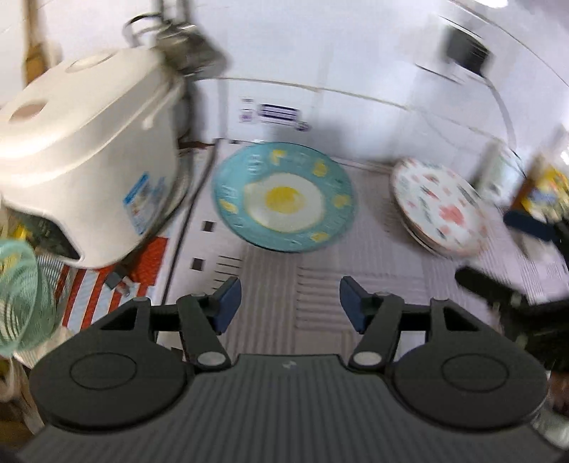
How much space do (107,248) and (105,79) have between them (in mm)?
179

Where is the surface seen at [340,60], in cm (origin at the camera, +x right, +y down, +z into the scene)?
(7.6, -22.9, 32.6)

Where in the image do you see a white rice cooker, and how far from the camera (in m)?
(85, 150), 0.167 m

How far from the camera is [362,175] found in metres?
0.439

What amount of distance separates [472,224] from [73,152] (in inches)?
21.28

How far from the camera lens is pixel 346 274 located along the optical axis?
12.79 inches

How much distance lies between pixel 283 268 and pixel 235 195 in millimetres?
124

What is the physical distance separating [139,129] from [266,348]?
10.18 inches

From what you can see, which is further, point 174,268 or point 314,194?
point 314,194

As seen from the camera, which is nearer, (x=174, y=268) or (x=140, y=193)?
(x=140, y=193)

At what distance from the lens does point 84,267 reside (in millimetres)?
250

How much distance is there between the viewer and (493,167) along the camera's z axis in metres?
0.402

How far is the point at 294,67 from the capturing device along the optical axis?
0.343 metres

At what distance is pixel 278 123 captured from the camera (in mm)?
422

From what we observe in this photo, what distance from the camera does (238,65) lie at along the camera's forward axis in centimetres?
34.2

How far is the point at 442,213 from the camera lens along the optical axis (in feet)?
1.265

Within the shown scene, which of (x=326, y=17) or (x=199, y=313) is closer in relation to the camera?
(x=199, y=313)

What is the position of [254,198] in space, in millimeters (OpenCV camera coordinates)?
(-47, -31, 371)
